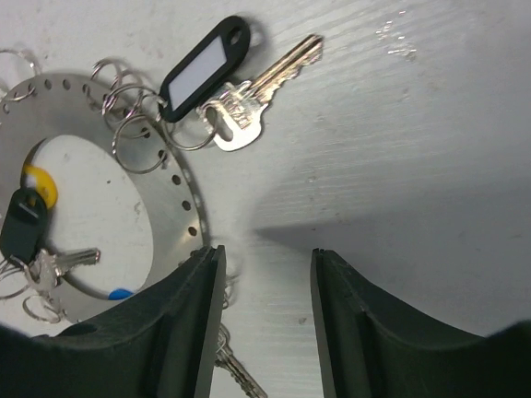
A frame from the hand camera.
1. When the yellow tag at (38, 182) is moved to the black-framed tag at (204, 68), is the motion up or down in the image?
up
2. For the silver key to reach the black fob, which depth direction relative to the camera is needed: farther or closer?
farther
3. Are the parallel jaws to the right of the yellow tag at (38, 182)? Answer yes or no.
yes
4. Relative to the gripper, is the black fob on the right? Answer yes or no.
no
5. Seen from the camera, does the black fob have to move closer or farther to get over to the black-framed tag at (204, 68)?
closer
